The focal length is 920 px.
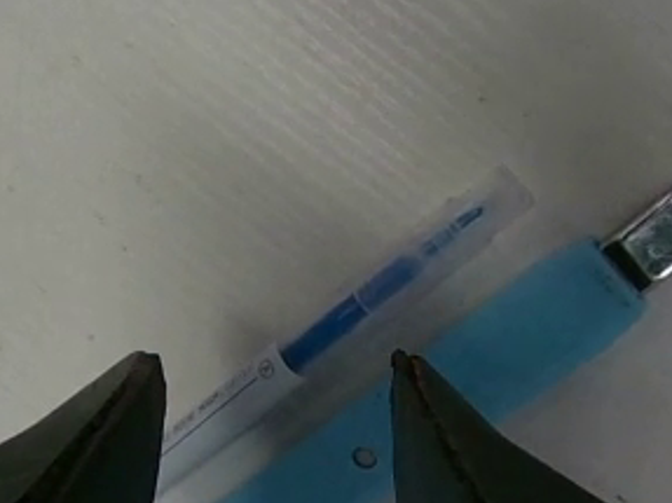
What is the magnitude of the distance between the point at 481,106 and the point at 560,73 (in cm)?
1.4

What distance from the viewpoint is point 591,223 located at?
6.00 inches

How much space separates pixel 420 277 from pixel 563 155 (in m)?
0.033

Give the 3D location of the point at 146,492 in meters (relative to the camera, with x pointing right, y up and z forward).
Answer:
(-0.028, -0.035, 0.133)

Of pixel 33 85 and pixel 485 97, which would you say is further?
pixel 33 85

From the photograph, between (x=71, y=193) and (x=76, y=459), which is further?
(x=71, y=193)

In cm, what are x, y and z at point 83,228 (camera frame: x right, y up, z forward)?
(-5.1, 0.5, 18.5)

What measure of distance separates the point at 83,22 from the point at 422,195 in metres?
0.070

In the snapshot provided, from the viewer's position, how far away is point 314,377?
0.586ft

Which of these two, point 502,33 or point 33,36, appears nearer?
point 502,33

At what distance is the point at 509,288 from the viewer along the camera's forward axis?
0.518 ft

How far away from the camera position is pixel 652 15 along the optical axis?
0.455 feet

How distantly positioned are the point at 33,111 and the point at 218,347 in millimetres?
59

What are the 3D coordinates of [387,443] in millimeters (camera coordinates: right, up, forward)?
(10, -36, 174)

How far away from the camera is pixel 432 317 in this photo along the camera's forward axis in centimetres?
16.7

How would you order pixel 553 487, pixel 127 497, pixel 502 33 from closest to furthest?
pixel 553 487 < pixel 127 497 < pixel 502 33

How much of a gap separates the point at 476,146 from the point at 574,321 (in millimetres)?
34

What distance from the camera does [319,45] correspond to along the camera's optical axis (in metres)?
0.157

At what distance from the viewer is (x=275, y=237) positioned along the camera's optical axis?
172 mm

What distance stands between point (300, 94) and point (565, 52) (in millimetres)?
45

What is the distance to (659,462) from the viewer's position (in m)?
0.163

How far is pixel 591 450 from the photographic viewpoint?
0.545 ft

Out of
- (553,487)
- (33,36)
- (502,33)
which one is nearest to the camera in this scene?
(553,487)
